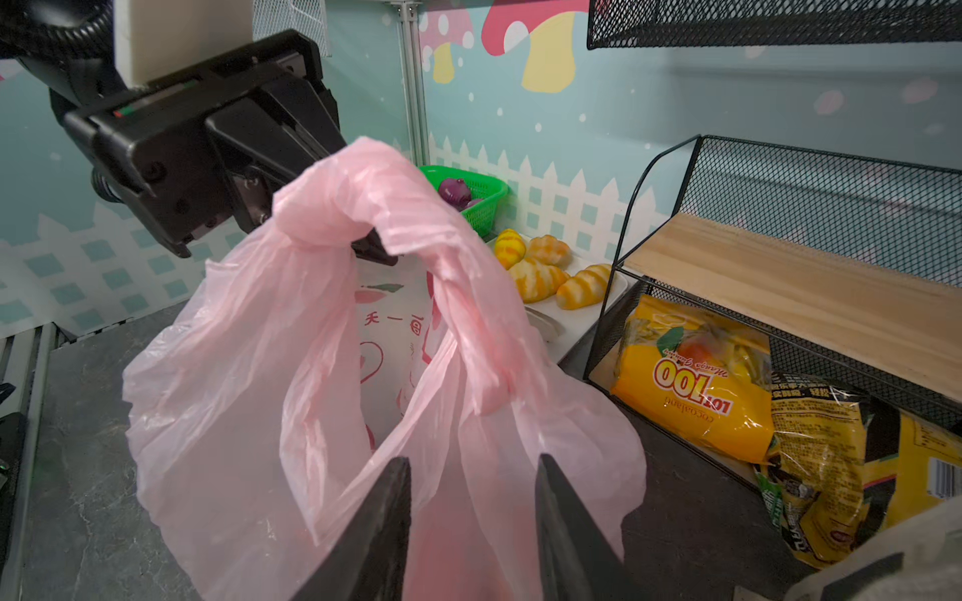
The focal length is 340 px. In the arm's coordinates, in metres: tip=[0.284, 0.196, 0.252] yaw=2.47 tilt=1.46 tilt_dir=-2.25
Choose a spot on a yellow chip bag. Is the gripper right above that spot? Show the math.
Yellow chip bag: pixel (693, 374)
Going straight down, the gripper lands: below the image
Offset right in the image ≈ 0.215 m
Offset up in the image ≈ 0.175 m
Image right, in the arm's axes = (cos(yaw), sin(yaw)) = (cos(2.47), sin(2.47)) = (-0.783, 0.622)
Image up, in the arm's axes = (-sin(yaw), cos(yaw)) = (-0.622, -0.783)
Move = offset right × image right + offset up × image up = 0.215 × (-0.783, 0.622) + 0.175 × (-0.622, -0.783) = (-0.277, -0.003) m
New position = tip + move = (0.284, 0.196) + (-0.277, -0.003) = (0.007, 0.193) m
Distance to move = √((-0.277)² + (-0.003)²) = 0.277 m
Lined up (within 0.02 m)? 0.277 ≥ 0.02, so no
